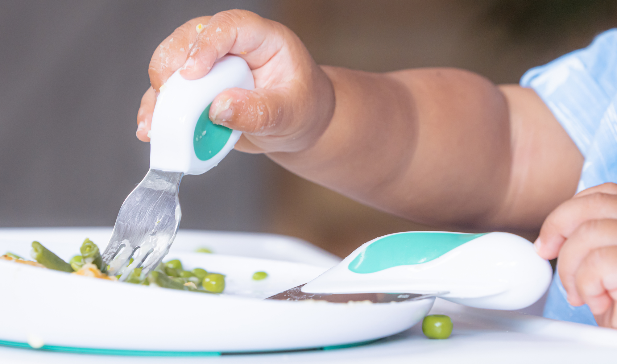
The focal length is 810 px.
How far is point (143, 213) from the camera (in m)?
0.26
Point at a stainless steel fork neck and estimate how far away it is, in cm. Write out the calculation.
Location: (145, 224)
Opposite edges: (121, 279), (170, 171)
Size in pixels = √((170 - 121)² + (279 - 171)²) = 119 px
True size ≈ 3.8 cm
Distance = focal length · true size / size in pixels = 810 · 3.8 / 119 = 25.9 cm
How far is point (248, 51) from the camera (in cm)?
30.6
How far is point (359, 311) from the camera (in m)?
0.22
